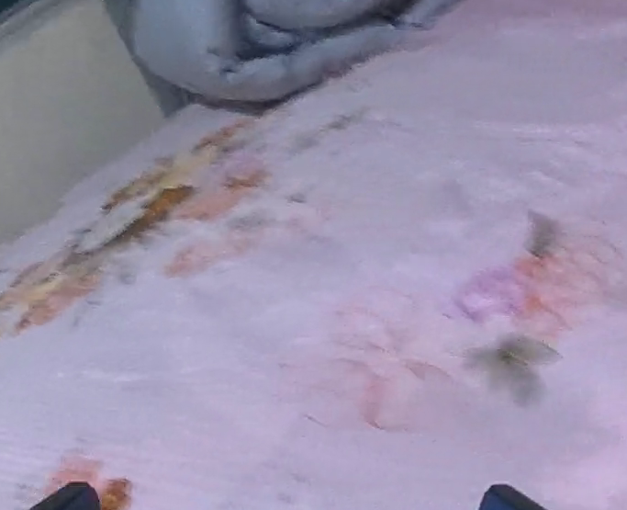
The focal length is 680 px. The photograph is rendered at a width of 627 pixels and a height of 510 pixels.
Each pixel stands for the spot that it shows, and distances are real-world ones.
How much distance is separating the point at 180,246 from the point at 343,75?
0.414 metres

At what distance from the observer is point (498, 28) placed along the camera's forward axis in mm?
789

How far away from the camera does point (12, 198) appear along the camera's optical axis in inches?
69.64

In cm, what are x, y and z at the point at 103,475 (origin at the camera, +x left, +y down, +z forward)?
(12.2, 12.6, 36.9)

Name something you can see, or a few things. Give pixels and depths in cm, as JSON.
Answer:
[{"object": "bare pink sheet", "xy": [492, 223], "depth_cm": 40.2}]

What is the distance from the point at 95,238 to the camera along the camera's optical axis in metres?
0.866

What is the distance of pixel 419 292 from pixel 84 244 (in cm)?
60.4

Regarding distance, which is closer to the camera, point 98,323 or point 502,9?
point 98,323

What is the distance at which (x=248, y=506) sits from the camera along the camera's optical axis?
0.290 metres

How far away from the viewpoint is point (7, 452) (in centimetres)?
46.4

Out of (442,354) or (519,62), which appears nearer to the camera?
(442,354)

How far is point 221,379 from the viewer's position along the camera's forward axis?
39.7 centimetres

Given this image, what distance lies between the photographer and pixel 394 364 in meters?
0.330

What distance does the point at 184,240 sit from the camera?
662 millimetres

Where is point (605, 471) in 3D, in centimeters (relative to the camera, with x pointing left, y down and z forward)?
(-10.5, 7.5, 21.9)

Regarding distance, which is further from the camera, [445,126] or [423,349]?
[445,126]

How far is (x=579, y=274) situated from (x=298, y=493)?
170 mm

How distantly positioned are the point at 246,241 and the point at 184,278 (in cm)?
6.2
